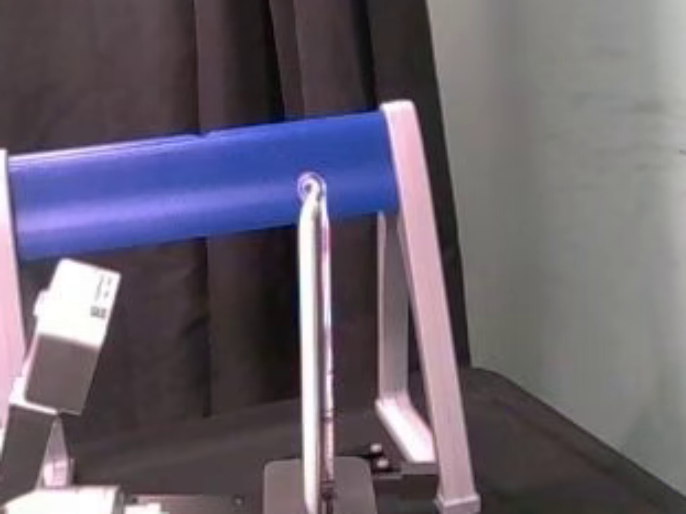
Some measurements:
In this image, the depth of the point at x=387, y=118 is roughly 23.5 inches.
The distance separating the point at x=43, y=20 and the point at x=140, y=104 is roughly 7.3 inches.
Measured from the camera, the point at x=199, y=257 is 45.0 inches away.
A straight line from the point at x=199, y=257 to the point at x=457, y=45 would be 21.2 inches long.
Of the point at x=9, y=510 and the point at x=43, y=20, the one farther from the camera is the point at x=43, y=20.
